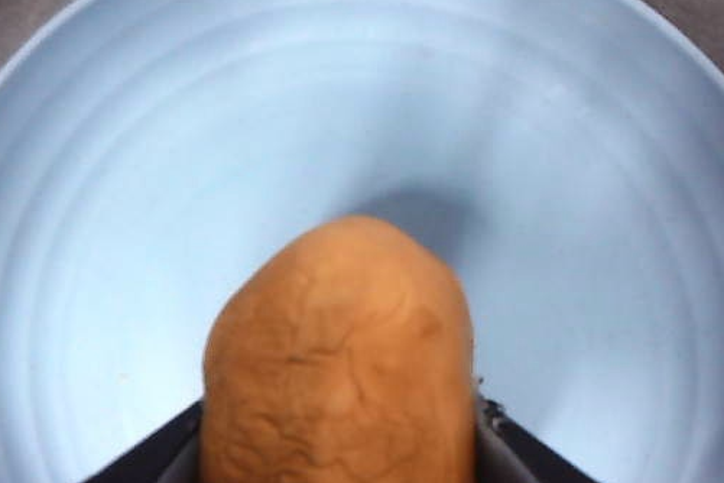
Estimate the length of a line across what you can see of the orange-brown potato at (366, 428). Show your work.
Physical span ≈ 4.4 cm
Edges: (201, 428), (474, 428)
Span in the image = 474 − 201 = 273 px
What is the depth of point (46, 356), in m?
0.164
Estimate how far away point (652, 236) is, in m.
0.147
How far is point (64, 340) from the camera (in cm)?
16.4
